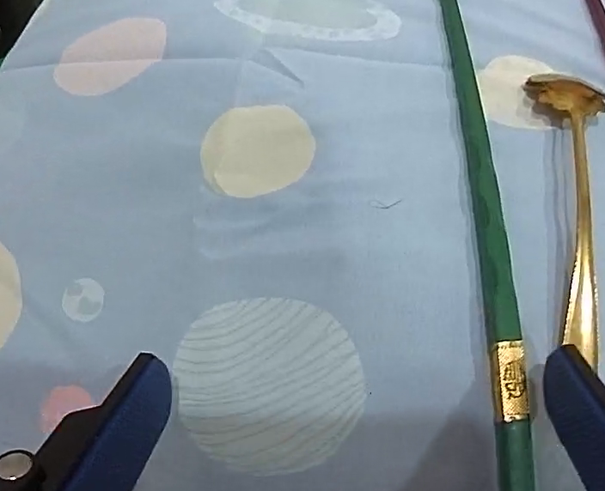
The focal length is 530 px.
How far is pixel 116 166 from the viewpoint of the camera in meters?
0.165

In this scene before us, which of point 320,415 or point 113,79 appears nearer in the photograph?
point 320,415

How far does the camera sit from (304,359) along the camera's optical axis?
0.130 metres

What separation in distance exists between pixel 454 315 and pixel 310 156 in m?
0.063

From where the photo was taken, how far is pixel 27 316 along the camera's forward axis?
0.145 m

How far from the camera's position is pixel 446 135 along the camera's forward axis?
0.153 metres

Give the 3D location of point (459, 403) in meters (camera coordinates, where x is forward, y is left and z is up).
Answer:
(0.120, -0.037, -0.039)

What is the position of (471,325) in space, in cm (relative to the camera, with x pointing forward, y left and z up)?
(12.8, -4.2, -2.1)

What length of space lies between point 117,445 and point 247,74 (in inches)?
5.11

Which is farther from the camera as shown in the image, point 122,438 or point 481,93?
point 481,93

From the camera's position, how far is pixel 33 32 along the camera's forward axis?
0.685 feet

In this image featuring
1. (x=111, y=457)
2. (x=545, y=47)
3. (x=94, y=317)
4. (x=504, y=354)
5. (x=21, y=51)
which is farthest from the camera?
(x=21, y=51)

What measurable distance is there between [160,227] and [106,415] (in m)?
0.073

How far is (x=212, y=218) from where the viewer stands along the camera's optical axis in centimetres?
15.1

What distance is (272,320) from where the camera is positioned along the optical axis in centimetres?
13.6

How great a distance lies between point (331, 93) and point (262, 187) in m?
0.040

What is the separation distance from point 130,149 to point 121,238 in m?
0.033

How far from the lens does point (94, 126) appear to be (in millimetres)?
174

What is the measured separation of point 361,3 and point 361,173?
79 mm

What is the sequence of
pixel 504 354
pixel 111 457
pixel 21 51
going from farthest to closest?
pixel 21 51, pixel 504 354, pixel 111 457

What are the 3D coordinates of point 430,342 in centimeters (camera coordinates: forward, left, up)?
(12.7, -3.1, -2.5)

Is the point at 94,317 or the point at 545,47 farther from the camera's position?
the point at 545,47

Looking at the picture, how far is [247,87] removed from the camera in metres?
0.172
